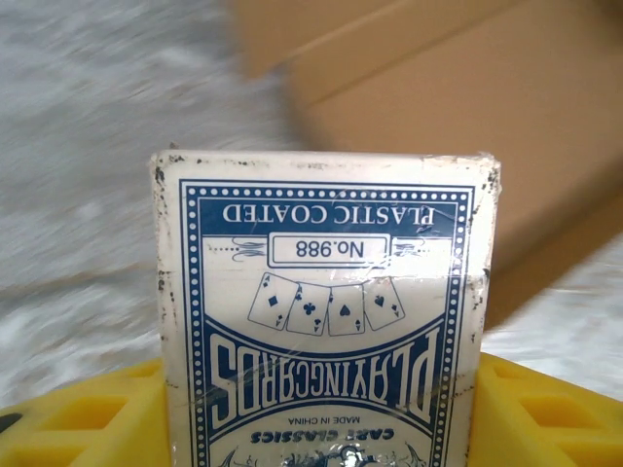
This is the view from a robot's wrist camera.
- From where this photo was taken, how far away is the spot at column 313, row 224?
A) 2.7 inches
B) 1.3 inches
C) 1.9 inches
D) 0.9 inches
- A
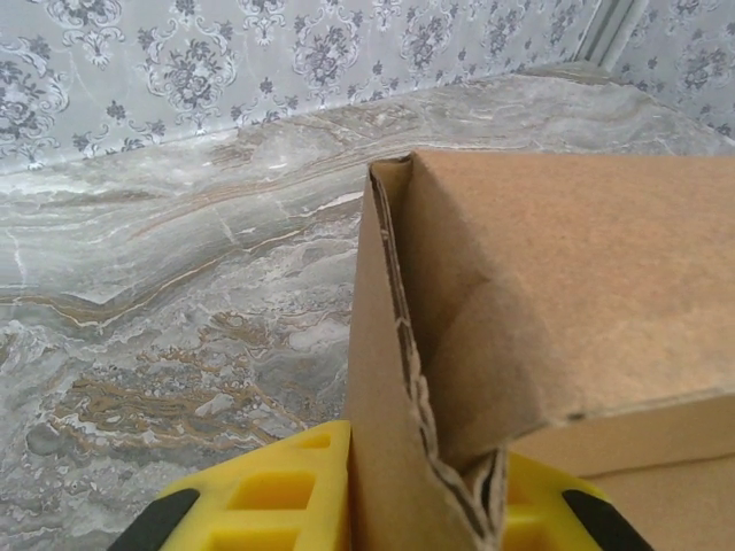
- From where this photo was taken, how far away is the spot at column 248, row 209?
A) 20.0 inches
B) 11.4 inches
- B
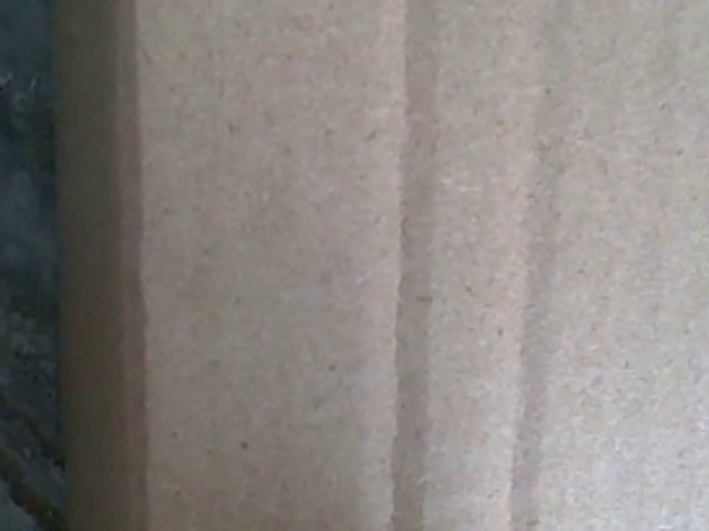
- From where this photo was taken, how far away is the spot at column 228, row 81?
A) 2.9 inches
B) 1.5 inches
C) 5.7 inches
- A
